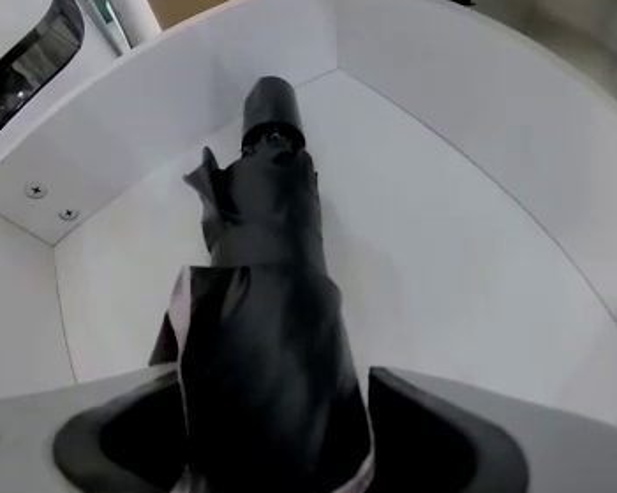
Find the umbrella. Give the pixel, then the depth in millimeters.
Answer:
(261, 316), 82 millimeters

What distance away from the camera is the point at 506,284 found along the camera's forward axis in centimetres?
13.0

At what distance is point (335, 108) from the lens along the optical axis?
17.9 centimetres

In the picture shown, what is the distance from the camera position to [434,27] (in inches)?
4.56

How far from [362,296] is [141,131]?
17.3 centimetres

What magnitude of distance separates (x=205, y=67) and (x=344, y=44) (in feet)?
0.351

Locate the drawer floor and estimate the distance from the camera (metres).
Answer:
(475, 261), 0.137 metres

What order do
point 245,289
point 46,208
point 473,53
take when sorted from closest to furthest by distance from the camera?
point 245,289 < point 473,53 < point 46,208

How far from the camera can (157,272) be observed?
5.66 inches

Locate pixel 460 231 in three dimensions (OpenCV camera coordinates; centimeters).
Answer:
(8.8, -0.8, 14.4)

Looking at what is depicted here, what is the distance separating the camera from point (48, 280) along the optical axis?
13.9cm

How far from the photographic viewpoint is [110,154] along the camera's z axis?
145 millimetres

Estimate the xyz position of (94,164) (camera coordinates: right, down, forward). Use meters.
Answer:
(-0.145, -0.055, 0.143)

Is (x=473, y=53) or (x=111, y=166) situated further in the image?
(x=111, y=166)

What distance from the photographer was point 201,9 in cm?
20.8

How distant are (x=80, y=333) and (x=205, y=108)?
174 millimetres

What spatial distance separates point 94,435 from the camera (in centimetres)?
4.6

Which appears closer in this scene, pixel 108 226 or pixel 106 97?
pixel 106 97

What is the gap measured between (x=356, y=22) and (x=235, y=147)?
0.124 metres
